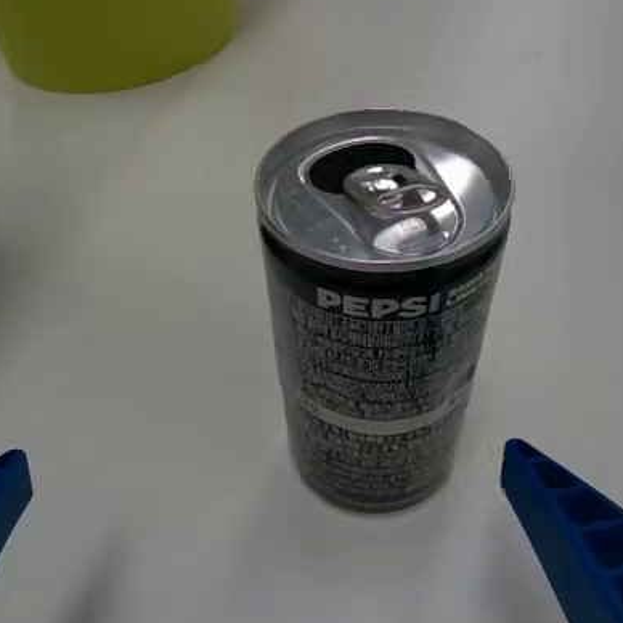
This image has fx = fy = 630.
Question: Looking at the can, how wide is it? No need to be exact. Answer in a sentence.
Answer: A gripper closing on the can needs an opening of about 46 mm.

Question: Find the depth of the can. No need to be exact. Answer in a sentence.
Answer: From where the picture was taken, the can is about 115 mm away.

